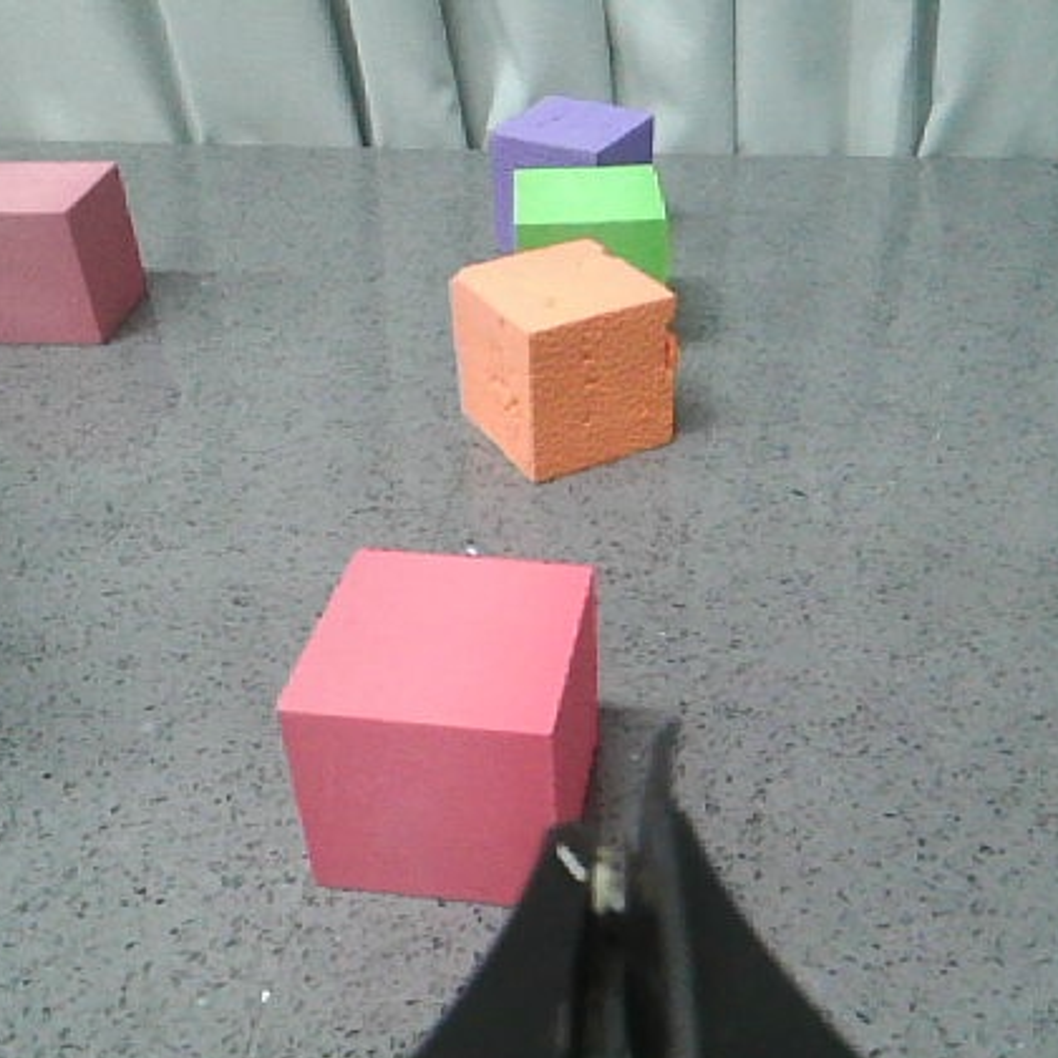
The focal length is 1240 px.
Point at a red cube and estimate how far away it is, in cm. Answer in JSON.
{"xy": [439, 704], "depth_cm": 27.0}
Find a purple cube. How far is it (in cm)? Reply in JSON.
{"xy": [563, 132], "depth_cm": 57.9}
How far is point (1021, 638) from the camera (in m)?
0.375
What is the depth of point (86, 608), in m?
0.395
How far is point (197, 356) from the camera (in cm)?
53.2
